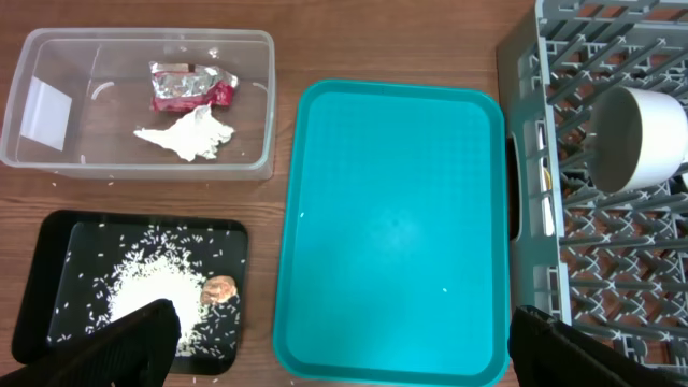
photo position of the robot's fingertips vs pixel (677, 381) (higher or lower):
higher
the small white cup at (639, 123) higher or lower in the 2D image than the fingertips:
higher
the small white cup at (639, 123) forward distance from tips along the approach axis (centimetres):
26.1
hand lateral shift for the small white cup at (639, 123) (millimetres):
285 to the right
